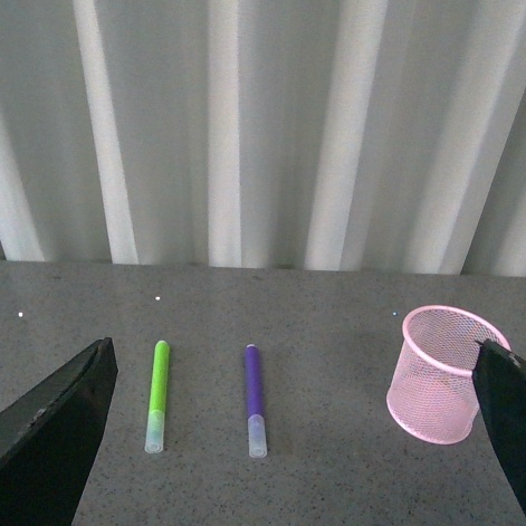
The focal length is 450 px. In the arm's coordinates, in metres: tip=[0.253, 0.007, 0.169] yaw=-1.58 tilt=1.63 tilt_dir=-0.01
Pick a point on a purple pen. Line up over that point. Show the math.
Purple pen: at (256, 422)
Spot straight below the gripper: below the image
Offset right in the image ≈ 0.004 m
Offset up in the image ≈ 0.221 m
Image right, in the arm's axes = (cos(yaw), sin(yaw)) = (cos(-1.58), sin(-1.58)) = (-0.009, -1.000)
Image up, in the arm's axes = (-sin(yaw), cos(yaw)) = (1.000, -0.009)
Move = offset right * image right + offset up * image up = 0.004 * (-0.009, -1.000) + 0.221 * (1.000, -0.009) = (0.221, -0.006) m
New position = tip + move = (0.253, 0.007) + (0.221, -0.006) = (0.474, 0.001) m
Distance to move = sqrt(0.221^2 + (-0.006)^2) = 0.221 m
Lined up to begin with (within 0.02 m)? 0.221 >= 0.02, so no
